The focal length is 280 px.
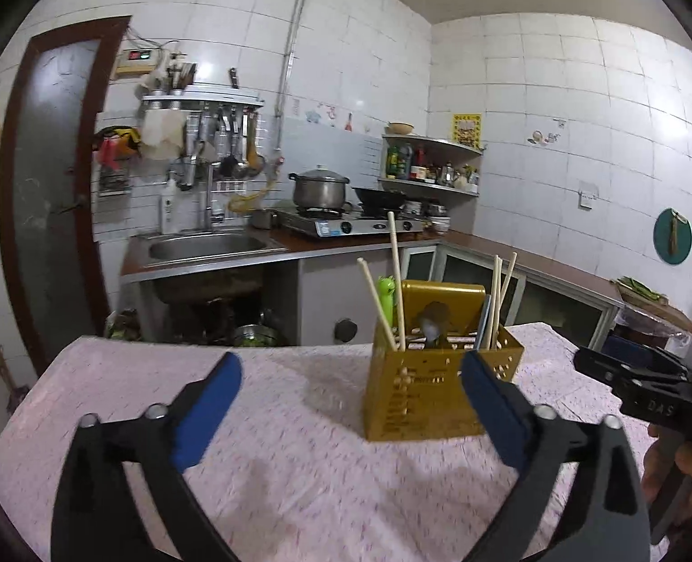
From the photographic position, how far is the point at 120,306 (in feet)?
3.376

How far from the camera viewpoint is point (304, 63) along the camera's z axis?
3.972 feet

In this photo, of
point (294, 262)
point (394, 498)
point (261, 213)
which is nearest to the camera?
point (394, 498)

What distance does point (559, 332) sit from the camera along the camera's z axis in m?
1.073

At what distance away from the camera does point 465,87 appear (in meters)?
1.660

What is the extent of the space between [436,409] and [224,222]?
125.7 centimetres

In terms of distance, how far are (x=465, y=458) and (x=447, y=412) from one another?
65 millimetres

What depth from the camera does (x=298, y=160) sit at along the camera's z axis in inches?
56.32

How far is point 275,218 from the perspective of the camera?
130.0 centimetres

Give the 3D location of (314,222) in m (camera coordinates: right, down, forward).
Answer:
(-0.121, -0.229, 1.064)

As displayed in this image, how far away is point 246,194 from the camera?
1.283 meters

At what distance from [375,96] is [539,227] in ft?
4.683

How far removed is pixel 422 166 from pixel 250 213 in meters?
1.175

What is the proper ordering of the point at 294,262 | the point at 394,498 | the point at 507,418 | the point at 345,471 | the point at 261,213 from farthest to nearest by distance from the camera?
the point at 261,213
the point at 294,262
the point at 345,471
the point at 394,498
the point at 507,418

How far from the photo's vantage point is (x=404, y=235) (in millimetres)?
1429

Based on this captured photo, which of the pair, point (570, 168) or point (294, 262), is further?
point (570, 168)

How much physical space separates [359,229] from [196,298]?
28.29 inches

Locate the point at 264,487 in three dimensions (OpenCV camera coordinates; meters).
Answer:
(-0.076, 0.193, 0.198)

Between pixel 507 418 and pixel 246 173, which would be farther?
pixel 246 173

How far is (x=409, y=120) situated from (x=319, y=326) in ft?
5.630

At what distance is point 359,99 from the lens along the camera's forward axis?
153.5 cm

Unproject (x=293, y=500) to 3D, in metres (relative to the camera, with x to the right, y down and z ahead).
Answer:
(-0.048, 0.198, 0.190)

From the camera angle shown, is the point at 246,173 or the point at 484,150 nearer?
the point at 246,173
